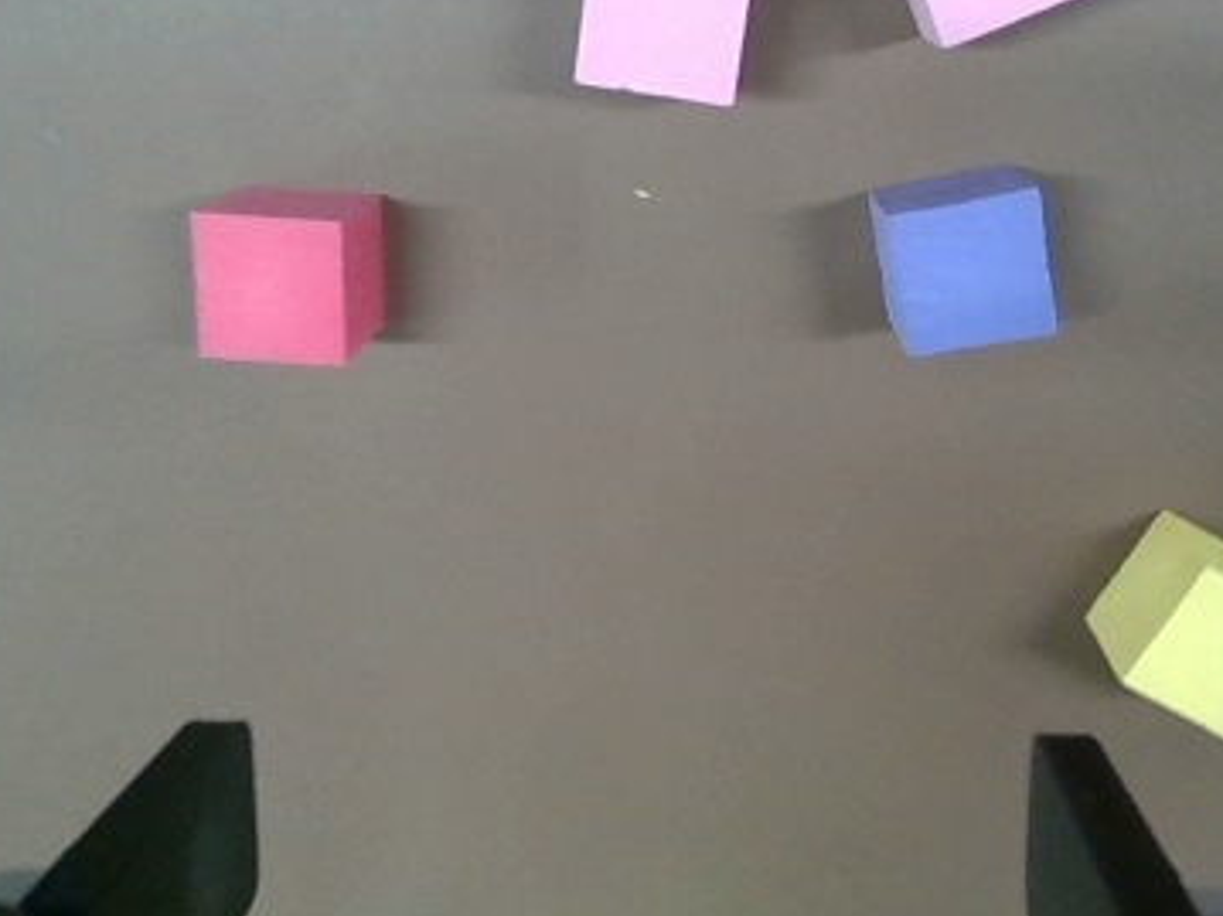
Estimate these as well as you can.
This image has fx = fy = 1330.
How much is the width of the red block, in cm? Return JSON.
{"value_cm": 8}
